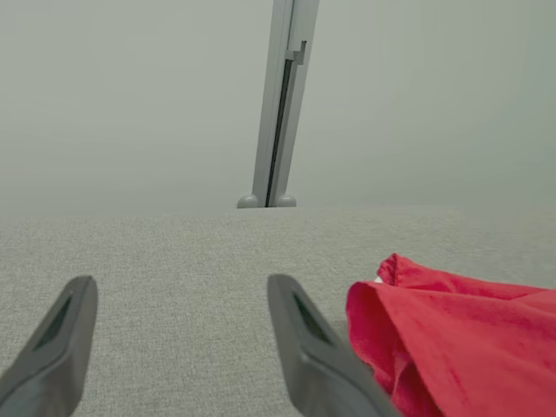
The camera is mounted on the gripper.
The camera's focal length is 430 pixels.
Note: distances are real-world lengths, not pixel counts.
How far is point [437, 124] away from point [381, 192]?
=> 15.1 centimetres
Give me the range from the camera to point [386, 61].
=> 78.5 centimetres
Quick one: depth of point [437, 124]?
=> 86.4 centimetres
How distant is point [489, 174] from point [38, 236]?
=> 86.1 centimetres
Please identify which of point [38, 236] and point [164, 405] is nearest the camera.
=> point [164, 405]
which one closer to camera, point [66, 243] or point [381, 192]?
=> point [66, 243]
